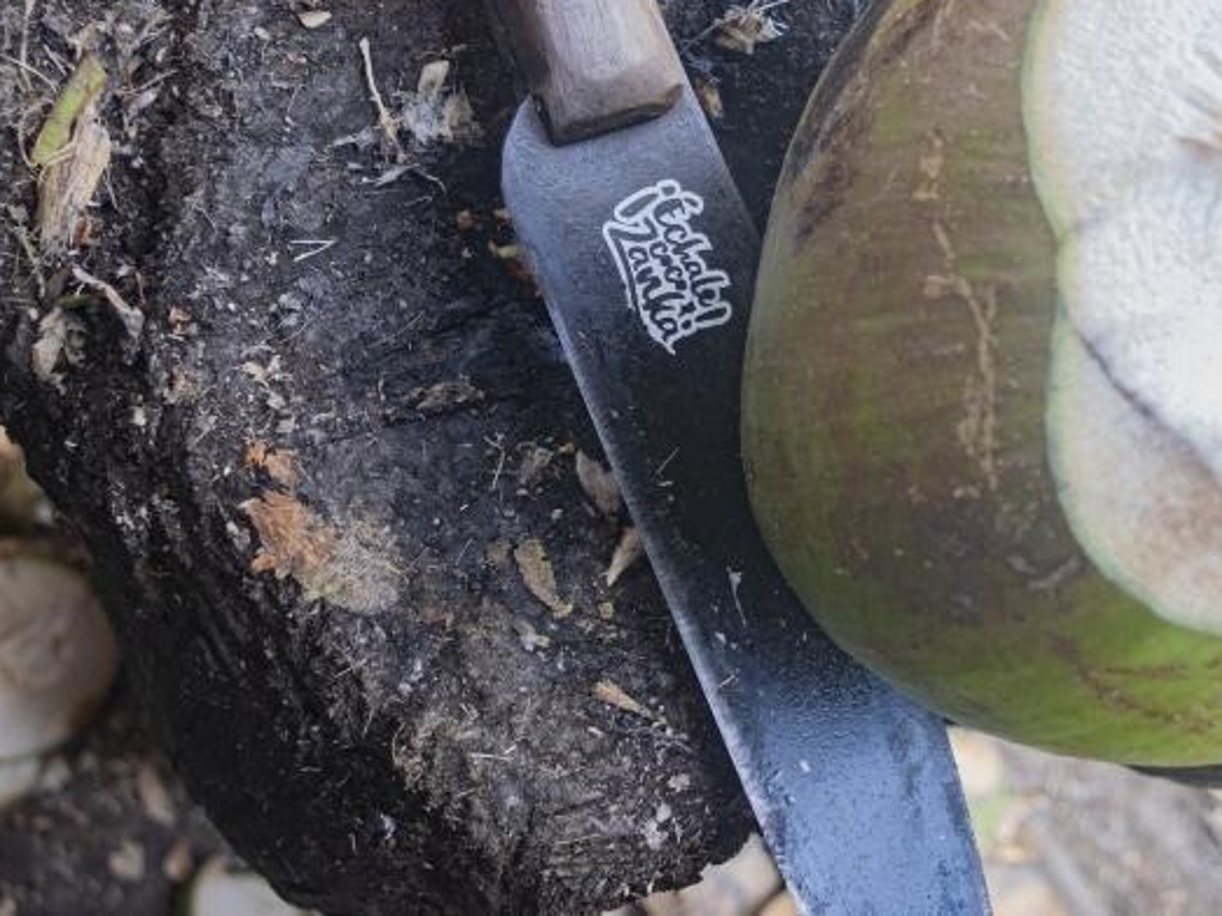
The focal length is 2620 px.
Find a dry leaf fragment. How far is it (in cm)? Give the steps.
Location: (71, 157)
Endpoints: (52, 253), (89, 57)
Apparent span = √((89 − 52)² + (253 − 57)²) = 199 px
Actual span ≈ 5.0 cm
Depth = focal length × actual span ÷ apparent span = 2620 × 5.0 ÷ 199 = 65.8 cm
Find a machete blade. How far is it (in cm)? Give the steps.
Location: (692, 517)
Endpoints: (531, 103), (889, 910)
Apparent span = √((889 − 531)² + (910 − 103)²) = 883 px
Actual span ≈ 21.7 cm
Depth = focal length × actual span ÷ apparent span = 2620 × 21.7 ÷ 883 = 64.4 cm
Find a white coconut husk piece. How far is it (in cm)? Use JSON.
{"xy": [22, 667], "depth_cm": 81.4}
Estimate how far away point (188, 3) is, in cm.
66.5
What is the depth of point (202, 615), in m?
0.649
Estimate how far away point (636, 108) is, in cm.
64.7
